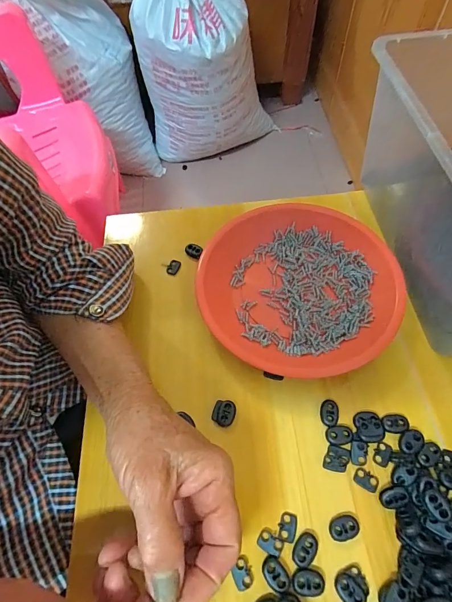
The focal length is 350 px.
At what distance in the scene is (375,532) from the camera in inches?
10.06

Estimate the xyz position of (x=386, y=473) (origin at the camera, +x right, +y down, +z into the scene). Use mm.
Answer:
(126, 136, 272)

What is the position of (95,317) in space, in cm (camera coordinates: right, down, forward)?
(-11.0, 1.4, 29.0)

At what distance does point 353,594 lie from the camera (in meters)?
0.234

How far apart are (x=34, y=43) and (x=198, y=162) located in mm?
528

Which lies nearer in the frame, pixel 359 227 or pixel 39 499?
pixel 39 499

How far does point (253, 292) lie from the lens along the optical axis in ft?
1.174

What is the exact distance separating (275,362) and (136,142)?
1001 mm

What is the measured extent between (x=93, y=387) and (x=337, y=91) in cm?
130.7

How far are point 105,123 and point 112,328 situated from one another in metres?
0.921

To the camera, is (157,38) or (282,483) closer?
(282,483)

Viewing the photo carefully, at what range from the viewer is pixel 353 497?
26.6cm

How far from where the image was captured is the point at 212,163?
3.920 ft

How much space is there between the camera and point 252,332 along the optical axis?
33.1 cm

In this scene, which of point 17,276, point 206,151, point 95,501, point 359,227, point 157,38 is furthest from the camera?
point 206,151

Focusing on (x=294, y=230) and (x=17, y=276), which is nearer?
(x=17, y=276)

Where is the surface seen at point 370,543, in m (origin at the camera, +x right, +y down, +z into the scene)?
(0.105, 0.177, 0.252)

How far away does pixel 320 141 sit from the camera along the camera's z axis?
1149mm

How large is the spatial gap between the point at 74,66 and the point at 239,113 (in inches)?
17.46

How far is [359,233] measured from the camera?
0.364m

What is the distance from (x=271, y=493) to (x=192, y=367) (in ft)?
0.401

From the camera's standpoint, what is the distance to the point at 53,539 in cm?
28.3

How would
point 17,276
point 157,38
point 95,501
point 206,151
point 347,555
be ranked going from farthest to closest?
point 206,151 → point 157,38 → point 17,276 → point 95,501 → point 347,555
